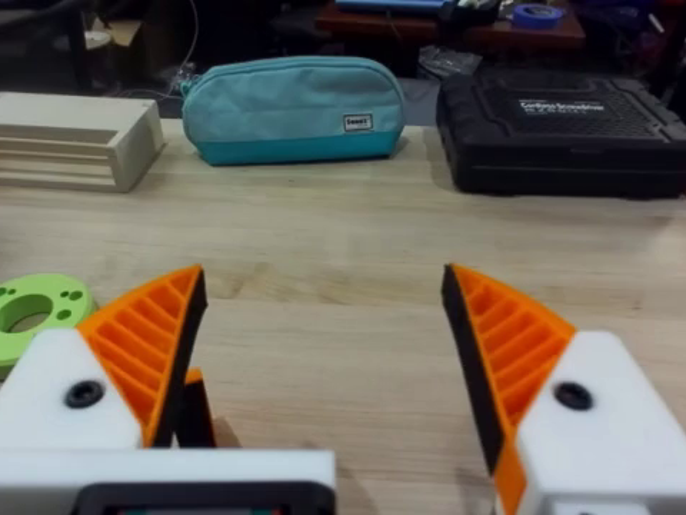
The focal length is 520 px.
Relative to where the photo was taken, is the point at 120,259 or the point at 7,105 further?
the point at 7,105

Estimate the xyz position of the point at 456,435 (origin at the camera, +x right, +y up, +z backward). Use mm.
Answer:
(68, -108, -321)

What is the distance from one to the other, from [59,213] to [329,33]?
1101mm

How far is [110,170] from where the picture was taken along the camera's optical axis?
19.48 inches

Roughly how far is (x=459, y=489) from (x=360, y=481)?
0.06 m

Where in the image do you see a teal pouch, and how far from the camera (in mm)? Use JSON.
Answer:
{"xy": [293, 106], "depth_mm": 539}

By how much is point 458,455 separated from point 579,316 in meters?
0.16

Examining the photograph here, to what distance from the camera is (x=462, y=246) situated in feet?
1.51

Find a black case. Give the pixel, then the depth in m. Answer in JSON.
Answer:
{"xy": [565, 132], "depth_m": 0.501}

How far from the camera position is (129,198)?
0.51m

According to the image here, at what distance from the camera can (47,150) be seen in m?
0.50

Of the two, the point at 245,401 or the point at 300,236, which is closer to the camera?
the point at 245,401

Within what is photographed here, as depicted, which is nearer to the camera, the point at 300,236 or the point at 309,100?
the point at 300,236

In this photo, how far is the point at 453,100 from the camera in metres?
0.56

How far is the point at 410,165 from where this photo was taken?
0.57 meters

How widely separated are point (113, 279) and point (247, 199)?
151 mm

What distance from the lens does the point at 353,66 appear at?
54.0cm

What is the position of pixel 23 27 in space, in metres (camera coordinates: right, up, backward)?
(-0.641, 0.461, -1.011)

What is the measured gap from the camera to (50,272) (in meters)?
0.42
